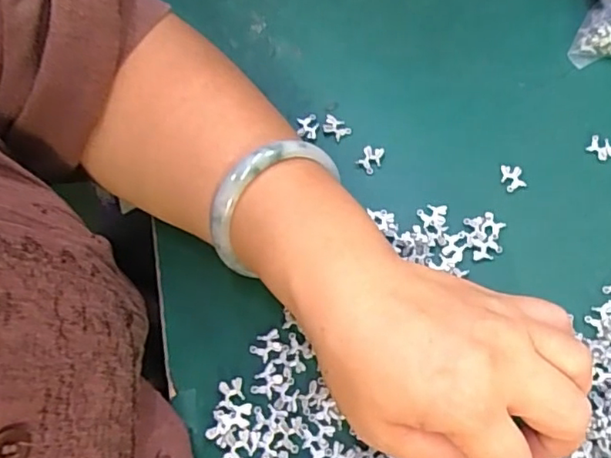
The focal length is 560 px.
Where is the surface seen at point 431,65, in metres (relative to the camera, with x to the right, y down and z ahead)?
(0.078, -0.100, 0.339)

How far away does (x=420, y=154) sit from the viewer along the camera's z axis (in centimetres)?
31.5

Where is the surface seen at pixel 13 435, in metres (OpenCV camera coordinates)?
(-0.091, 0.066, 0.192)

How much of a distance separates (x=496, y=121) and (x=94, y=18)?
0.208 metres

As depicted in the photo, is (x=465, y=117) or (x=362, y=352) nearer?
(x=362, y=352)

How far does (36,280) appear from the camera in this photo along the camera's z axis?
0.214 meters

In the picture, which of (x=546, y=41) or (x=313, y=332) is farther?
(x=546, y=41)

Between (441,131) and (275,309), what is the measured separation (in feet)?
0.458

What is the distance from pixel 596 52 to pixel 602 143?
0.065 metres

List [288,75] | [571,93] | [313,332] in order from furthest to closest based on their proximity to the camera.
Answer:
[288,75], [571,93], [313,332]

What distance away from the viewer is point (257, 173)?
0.245m

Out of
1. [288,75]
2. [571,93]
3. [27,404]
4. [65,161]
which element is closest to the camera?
[27,404]

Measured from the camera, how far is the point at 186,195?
26.8 centimetres

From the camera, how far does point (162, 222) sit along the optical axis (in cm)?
30.7

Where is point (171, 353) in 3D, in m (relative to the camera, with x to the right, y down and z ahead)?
(-0.065, 0.063, 0.291)

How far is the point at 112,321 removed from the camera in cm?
24.4

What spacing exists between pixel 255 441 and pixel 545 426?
133 millimetres

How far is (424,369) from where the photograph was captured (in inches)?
7.75

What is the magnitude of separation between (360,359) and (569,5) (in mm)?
280

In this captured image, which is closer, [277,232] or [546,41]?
[277,232]

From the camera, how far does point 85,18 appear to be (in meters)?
0.251

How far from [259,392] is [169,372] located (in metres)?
0.046

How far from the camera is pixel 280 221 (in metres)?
0.234
